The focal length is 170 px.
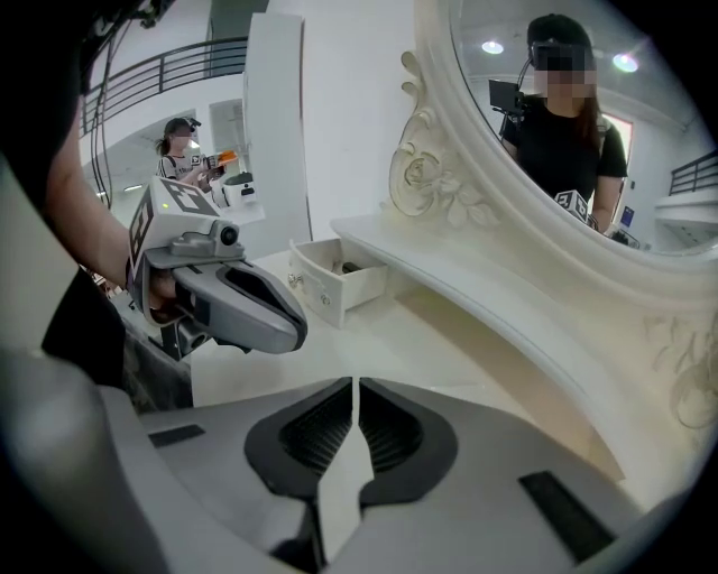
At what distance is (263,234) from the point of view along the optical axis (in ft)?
2.778

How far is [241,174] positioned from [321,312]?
2298 mm

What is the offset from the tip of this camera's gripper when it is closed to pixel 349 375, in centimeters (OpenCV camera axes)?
(-0.4, 4.2, 7.2)

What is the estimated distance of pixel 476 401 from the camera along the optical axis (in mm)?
146

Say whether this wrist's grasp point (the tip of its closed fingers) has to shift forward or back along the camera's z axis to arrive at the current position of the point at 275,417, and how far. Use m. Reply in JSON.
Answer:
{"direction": "back", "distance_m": 0.054}

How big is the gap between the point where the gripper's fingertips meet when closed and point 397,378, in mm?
97

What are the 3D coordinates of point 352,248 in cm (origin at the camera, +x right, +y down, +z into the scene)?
(-1.2, -7.9, 31.5)

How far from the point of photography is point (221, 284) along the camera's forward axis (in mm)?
102

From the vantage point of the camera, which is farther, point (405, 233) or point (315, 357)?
point (405, 233)

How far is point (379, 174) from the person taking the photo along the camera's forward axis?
383 mm

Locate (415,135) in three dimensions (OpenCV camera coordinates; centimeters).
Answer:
(9.6, -26.3, 22.1)

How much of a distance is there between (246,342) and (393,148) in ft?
1.462

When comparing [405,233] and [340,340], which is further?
[405,233]

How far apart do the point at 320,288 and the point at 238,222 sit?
3.016 feet

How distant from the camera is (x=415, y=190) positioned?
0.859 feet

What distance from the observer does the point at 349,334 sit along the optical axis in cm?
22.4

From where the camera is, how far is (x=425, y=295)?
292 millimetres

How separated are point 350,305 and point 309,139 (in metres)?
0.864

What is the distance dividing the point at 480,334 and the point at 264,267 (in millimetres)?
448

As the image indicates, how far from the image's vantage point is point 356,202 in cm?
51.6

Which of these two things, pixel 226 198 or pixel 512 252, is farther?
pixel 226 198

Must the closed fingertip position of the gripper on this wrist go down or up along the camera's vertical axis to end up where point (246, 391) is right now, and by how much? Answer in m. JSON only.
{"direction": "down", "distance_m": 0.063}

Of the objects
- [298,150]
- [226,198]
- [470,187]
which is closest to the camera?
[470,187]

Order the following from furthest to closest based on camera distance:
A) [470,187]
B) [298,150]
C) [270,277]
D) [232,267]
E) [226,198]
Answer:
[226,198] → [298,150] → [470,187] → [270,277] → [232,267]

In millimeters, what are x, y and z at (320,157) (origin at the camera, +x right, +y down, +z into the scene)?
(-165, -565, 607)

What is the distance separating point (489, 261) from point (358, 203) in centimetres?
42.4

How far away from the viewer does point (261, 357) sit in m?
0.192
